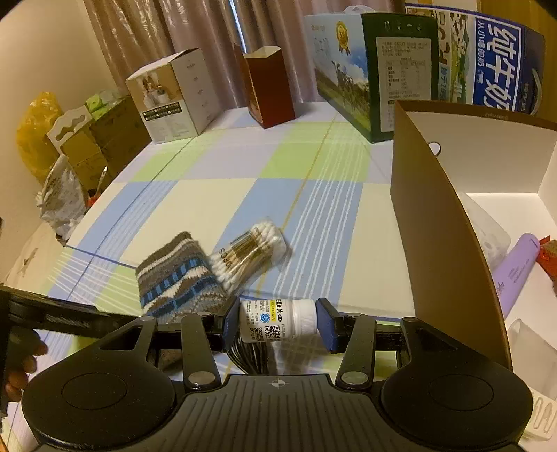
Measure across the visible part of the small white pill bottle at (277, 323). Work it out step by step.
True size ≈ 2.3 cm
Edges: (277, 299), (278, 340)
Apparent size = sqrt((278 - 277)^2 + (340 - 299)^2) = 41 px
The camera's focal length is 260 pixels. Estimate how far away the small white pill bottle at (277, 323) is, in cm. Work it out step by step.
Distance from the camera = focal length * true size / apparent size = 260 * 2.3 / 41 = 14.6 cm
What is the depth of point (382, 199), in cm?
28.4
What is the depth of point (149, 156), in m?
0.51
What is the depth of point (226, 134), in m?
0.48
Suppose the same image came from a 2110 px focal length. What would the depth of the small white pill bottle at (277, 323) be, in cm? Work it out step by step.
Distance from the camera = focal length * true size / apparent size = 2110 * 2.3 / 41 = 118.4 cm
